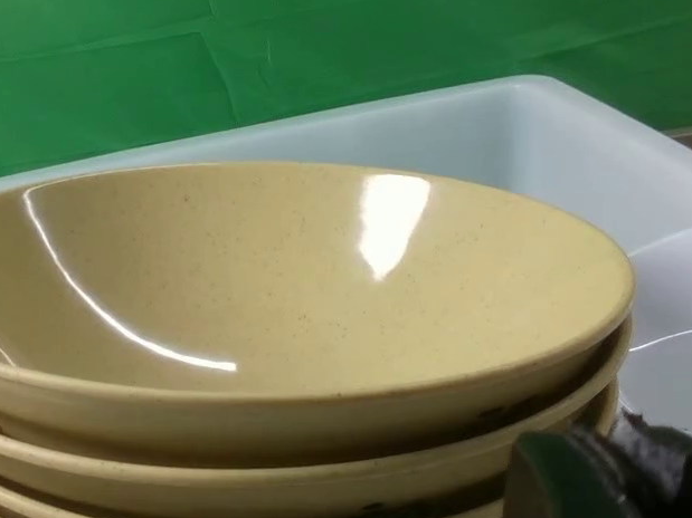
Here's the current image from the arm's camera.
Estimate the camera's range to the point at [163, 175]. I need it in cm.
Roughly 38.6 cm
Under 20 cm from the camera, the point at [191, 261]? Return a boolean.
False
Which one is closer to the lens, the point at [605, 481] or the point at [438, 401], in this image?
The point at [605, 481]
what's the real distance the point at [438, 401] to the point at [114, 512]
I need it in cm.
Roughly 7.5 cm
What depth does the camera see the point at [396, 16] at, in cm?
Roughly 64.2 cm
